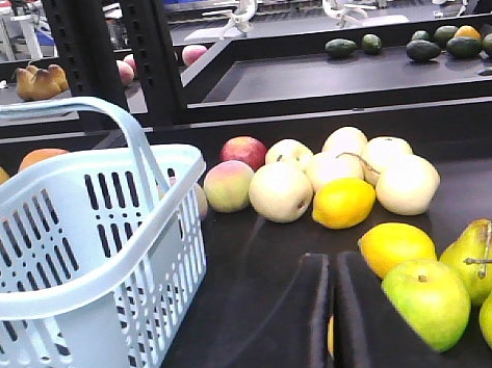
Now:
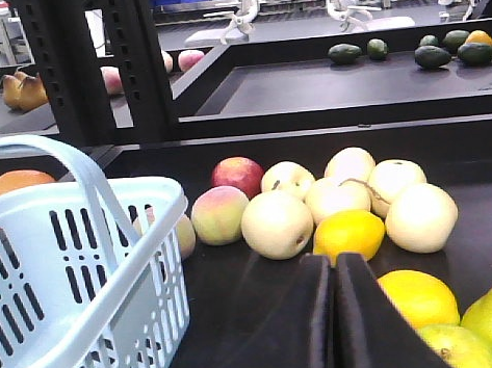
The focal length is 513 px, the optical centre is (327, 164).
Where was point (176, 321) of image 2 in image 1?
[196, 268]
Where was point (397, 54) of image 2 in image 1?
[391, 49]
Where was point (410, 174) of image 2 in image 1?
[398, 147]
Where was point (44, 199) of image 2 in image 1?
[80, 164]
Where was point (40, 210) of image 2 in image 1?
[76, 174]
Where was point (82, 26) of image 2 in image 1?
[100, 19]
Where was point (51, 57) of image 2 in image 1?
[72, 47]
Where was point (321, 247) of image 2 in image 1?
[320, 210]
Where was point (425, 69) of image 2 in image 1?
[416, 61]
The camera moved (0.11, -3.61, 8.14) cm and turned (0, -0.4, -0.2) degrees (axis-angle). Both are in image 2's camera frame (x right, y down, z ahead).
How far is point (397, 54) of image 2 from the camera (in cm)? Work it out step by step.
Match in image 1: (391, 49)
Lens distortion: small
Corrected for the turn = (391, 49) rotated by (0, 0.4, 0.2) degrees = (395, 49)
Disparity in y = 49 − 54 = -5 px, too small to triangulate
Depth by eye ≈ 156.3 cm
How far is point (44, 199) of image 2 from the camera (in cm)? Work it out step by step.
Match in image 1: (80, 164)
Lens distortion: small
Corrected for the turn = (80, 164) rotated by (0, 0.4, 0.2) degrees = (84, 163)
Disparity in x = 84 − 44 = 40 px
Pixels from centre = 84 − 327 = -243 px
Depth = (focal length × move right − pixels from centre × move ahead) / disparity = (513 × 0.11 − (-243) × 8.14) / 40 = (56.43 − (-1978.02)) / 40 = 2034.45 / 40 = 50.9 cm
